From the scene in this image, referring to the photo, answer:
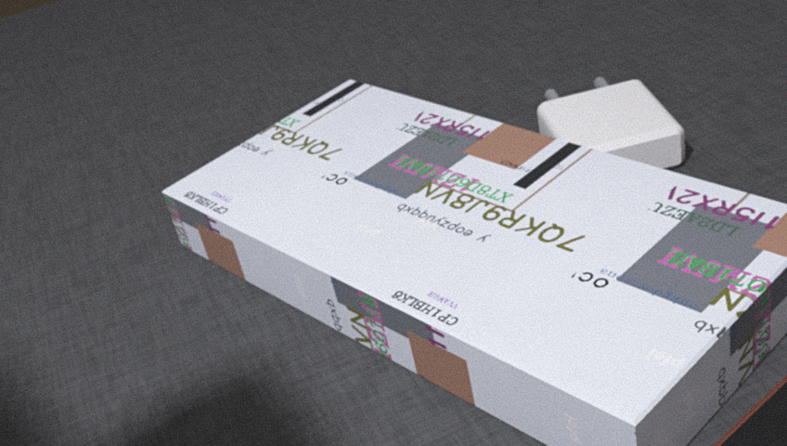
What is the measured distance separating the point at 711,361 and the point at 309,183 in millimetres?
142

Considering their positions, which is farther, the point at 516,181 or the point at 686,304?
the point at 516,181

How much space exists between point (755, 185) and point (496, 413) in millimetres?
124

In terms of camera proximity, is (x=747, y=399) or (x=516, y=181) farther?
(x=516, y=181)

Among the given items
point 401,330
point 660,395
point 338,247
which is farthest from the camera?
point 338,247

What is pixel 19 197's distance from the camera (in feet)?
1.321

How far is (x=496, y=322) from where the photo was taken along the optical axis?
0.245 meters

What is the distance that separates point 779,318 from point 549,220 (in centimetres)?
6.5

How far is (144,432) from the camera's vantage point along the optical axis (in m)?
0.272

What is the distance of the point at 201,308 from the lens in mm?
315

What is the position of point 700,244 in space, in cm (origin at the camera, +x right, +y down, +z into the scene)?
(7.9, 0.6, 25.5)

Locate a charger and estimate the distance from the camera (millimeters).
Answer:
(615, 123), 330 millimeters

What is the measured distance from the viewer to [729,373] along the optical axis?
23.8 centimetres

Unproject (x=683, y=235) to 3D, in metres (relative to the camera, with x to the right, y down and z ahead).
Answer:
(0.076, 0.003, 0.260)

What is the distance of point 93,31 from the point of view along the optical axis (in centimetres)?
55.2

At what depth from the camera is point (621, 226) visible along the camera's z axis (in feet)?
0.880

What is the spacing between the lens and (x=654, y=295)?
242 mm

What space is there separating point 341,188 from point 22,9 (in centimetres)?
258.7
